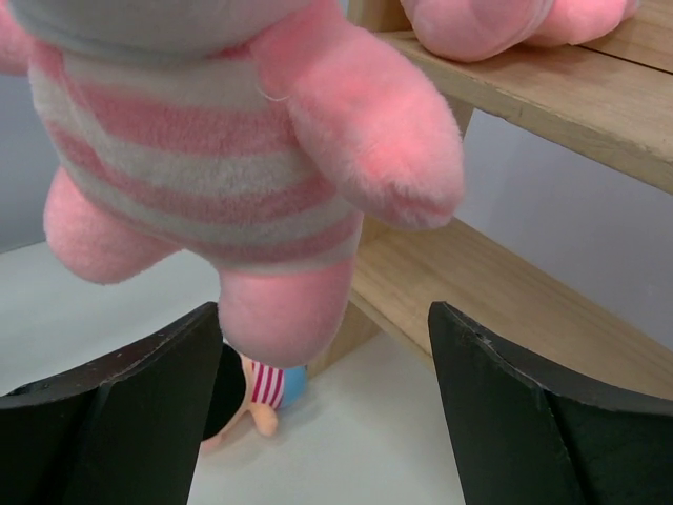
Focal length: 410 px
1. What is the depth gap between the gripper fingertips and the doll at pixel (461, 31), along the approach direction only? Give it in mm.
163
2. how much do we shift the wrist sideways to center the fingers on the doll at pixel (461, 31)
Give it in mm. Positive means right.
74
